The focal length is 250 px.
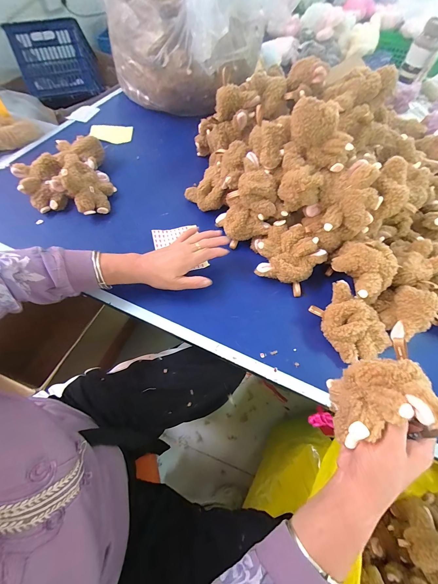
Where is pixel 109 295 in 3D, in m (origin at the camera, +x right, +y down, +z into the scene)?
(-0.201, 0.007, 0.449)

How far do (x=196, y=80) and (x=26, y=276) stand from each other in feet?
2.163

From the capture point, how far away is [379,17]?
1007mm

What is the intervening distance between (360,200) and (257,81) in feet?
1.059

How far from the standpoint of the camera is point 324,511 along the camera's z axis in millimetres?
265

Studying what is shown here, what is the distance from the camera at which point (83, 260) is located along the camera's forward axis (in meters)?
0.407

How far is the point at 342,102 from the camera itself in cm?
45.0

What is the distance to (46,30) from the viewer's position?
1.022m

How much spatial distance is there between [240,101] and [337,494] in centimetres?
65.9

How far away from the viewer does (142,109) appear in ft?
2.586

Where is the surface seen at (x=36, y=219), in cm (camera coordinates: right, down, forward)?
(-39.7, -15.7, 53.4)

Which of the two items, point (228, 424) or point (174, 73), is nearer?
point (174, 73)

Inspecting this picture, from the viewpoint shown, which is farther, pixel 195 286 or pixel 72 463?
pixel 195 286

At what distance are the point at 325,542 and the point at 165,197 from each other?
2.105 feet

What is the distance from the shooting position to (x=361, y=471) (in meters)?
0.261

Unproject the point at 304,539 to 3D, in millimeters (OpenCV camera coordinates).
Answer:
(91, 264, 262)

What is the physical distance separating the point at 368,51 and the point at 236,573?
62.63 inches

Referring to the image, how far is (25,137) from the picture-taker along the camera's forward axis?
645mm

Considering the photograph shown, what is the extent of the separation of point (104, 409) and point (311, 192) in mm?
535

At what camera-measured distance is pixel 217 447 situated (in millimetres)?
806

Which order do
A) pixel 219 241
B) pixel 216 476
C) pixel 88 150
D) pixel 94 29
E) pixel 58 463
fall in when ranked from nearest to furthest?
pixel 58 463 → pixel 219 241 → pixel 88 150 → pixel 216 476 → pixel 94 29

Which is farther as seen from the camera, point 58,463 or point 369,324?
point 369,324

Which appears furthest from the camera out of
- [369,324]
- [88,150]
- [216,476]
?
[216,476]
